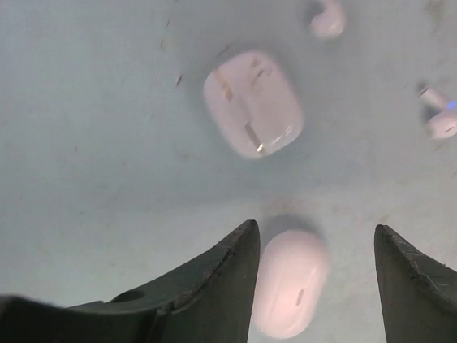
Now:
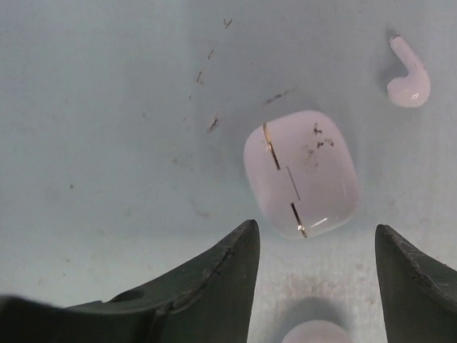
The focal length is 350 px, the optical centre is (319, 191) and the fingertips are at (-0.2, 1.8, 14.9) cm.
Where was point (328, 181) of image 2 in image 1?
[274, 101]
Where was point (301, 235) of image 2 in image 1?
[261, 154]
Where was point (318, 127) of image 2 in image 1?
[258, 60]
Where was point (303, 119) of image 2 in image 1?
[246, 57]
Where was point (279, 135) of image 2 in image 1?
[229, 73]
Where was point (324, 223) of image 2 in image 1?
[279, 141]
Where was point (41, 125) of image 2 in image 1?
[44, 104]
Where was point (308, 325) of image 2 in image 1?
[283, 235]
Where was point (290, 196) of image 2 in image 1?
[244, 118]
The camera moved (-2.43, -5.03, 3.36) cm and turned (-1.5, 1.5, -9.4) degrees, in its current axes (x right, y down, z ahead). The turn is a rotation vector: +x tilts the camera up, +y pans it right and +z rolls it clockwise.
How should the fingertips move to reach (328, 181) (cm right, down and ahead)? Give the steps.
Same point in image 1: (274, 101)
Lens distortion: small
With the camera's turn undone = (274, 101) rotated by (1.5, -1.5, 9.4) degrees = (281, 84)
Parallax in y = 84 - 181 = -97 px
Pixels from centre = 84 - 191 = -107 px
Depth = (focal length * move down - pixels from centre * move ahead) / parallax = (350 * (-5.03) - (-107) * 3.36) / (-97) = (-1760.5 - (-359.52)) / (-97) = -1400.98 / (-97) = 14.4 cm
Right of the camera = (x - centre x) * depth / focal length = (328 - 319) * 14.4 / 350 = 0.4 cm
Down from the camera = (y - centre y) * depth / focal length = (181 - 191) * 14.4 / 350 = -0.4 cm
Offset = (right, down, depth) - fingertips = (0.4, -0.4, 14.4) - (-0.2, 1.8, 14.9) = (0.6, -2.2, -0.5) cm
Would the fingertips close on that exact spot? no
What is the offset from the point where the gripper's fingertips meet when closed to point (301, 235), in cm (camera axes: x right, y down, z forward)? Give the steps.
Same point in image 1: (261, 154)
Lens distortion: small
With the camera's turn undone = (261, 154) rotated by (1.5, -1.5, 9.4) degrees = (259, 135)
Parallax in y = 135 - 235 = -100 px
Pixels from centre = 135 - 191 = -56 px
Depth = (focal length * move down - pixels from centre * move ahead) / parallax = (350 * (-5.03) - (-56) * 3.36) / (-100) = (-1760.5 - (-188.16)) / (-100) = -1572.34 / (-100) = 15.7 cm
Right of the camera = (x - centre x) * depth / focal length = (301 - 319) * 15.7 / 350 = -0.8 cm
Down from the camera = (y - centre y) * depth / focal length = (235 - 191) * 15.7 / 350 = 2.0 cm
Offset = (right, down, depth) - fingertips = (-0.8, 2.0, 15.7) - (-0.2, 1.8, 14.9) = (-0.6, 0.2, 0.8) cm
Would the fingertips close on that exact spot? yes
